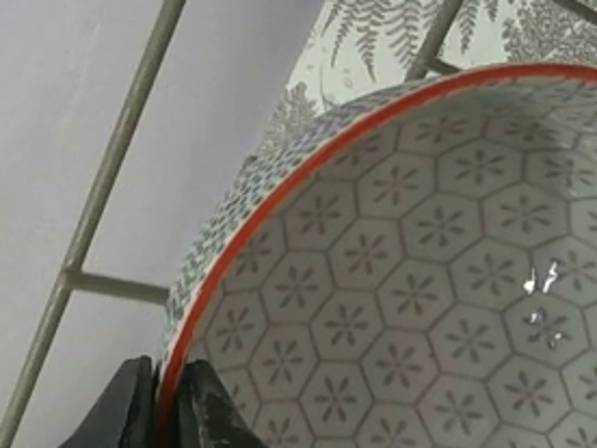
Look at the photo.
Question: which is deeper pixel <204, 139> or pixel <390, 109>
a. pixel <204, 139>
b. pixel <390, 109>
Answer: a

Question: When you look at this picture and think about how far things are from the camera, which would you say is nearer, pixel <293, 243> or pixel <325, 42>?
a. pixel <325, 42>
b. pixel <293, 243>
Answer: b

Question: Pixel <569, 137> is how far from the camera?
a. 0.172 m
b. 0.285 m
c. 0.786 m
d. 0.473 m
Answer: a

